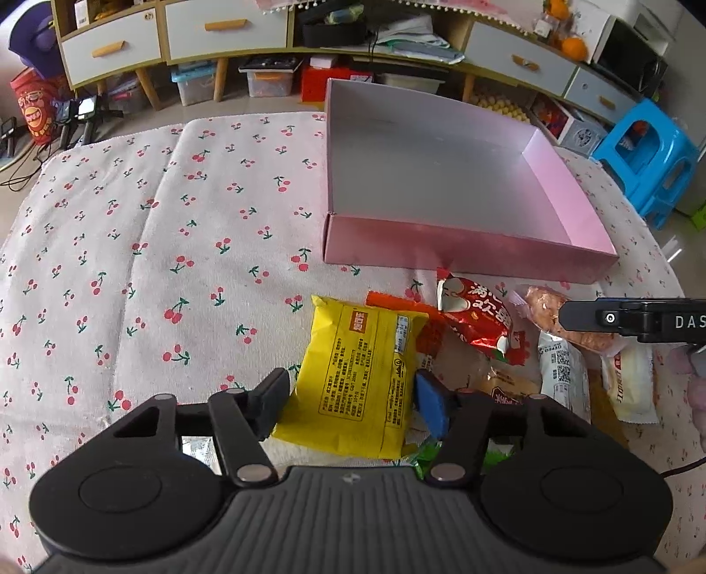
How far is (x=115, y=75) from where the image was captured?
0.672m

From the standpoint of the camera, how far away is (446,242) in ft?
0.635

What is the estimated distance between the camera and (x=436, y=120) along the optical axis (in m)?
0.302

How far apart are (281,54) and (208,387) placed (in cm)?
102.2

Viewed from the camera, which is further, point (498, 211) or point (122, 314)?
point (498, 211)

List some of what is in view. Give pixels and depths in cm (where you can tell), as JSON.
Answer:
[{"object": "blue stool", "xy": [653, 159]}, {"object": "green packet", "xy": [426, 455]}, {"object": "white striped packet", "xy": [563, 375], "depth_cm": 15.8}, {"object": "red packet", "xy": [479, 322], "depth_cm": 17.3}, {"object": "yellow packet", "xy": [362, 375], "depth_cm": 13.7}, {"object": "empty pink box", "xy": [463, 247], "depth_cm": 19.8}]

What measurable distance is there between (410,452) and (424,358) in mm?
59

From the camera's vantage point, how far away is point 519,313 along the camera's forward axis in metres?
0.210

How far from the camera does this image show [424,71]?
0.844m

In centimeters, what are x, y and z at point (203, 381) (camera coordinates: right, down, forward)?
(-7.9, 4.4, 16.2)

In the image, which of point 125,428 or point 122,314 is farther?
point 122,314

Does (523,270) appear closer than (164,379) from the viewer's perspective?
No

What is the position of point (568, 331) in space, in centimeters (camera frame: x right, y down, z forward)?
(14.1, 2.0, 17.8)

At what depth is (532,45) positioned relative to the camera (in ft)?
2.321

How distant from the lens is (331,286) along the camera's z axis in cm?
20.1

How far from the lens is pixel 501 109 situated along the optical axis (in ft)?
3.370

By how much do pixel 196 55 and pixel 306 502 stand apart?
3.548 ft
